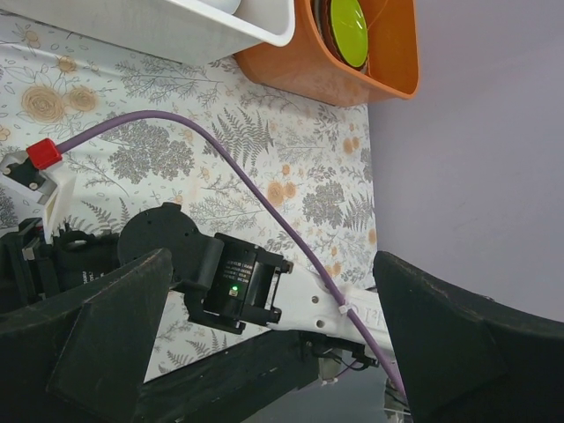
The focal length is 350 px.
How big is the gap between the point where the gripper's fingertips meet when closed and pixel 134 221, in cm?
12.9

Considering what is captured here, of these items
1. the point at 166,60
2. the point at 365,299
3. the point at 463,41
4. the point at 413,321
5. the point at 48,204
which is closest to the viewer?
the point at 413,321

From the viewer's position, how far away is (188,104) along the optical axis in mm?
497

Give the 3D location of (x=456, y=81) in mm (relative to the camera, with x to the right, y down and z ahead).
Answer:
(418, -306, 787)

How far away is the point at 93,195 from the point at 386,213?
72.5cm

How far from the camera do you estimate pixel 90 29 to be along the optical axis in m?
0.364

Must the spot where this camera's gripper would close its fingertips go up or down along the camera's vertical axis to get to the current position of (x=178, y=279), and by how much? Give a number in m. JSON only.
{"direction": "down", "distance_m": 0.027}

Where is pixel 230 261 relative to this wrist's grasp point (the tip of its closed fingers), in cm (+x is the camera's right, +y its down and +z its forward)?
(-3.7, 2.2, 15.1)

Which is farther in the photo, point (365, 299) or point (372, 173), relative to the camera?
point (372, 173)

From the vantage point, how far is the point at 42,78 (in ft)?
1.197

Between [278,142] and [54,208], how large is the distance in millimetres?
428

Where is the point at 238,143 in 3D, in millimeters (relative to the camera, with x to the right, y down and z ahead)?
(-60, -116, 563)

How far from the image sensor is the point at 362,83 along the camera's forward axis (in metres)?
0.566

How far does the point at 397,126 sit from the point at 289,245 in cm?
47.1

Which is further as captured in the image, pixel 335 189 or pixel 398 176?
pixel 398 176

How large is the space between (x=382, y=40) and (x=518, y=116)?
0.326m

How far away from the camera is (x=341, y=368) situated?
73.8 centimetres

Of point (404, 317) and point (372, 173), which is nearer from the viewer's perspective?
point (404, 317)

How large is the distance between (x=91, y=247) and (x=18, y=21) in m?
0.260

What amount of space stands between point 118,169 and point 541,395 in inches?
17.35

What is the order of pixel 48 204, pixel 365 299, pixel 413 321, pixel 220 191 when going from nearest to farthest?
pixel 413 321, pixel 48 204, pixel 365 299, pixel 220 191

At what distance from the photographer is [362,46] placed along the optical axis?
0.721 m

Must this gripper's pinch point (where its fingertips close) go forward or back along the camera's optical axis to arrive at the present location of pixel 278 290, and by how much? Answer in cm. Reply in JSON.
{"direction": "forward", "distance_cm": 16.0}

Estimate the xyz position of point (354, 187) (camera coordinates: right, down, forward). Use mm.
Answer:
(190, -66, 825)

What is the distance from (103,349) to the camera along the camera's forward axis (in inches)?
3.63

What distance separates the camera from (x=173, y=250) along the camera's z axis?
24.0cm

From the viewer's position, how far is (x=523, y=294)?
0.718 metres
